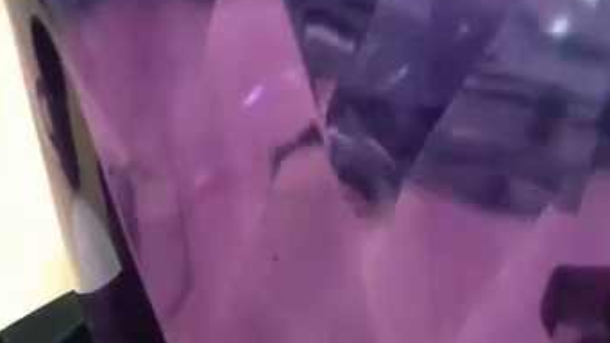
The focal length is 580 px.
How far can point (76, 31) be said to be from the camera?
0.183 ft

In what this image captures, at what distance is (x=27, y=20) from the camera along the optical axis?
0.058 metres

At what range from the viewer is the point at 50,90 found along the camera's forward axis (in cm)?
6.0

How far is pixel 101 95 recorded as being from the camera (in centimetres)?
5.7

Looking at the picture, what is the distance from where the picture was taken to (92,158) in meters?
0.060

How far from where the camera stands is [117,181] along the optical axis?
0.197ft

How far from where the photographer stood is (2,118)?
0.436m

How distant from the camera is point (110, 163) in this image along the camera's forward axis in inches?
2.34

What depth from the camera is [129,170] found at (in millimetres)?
60
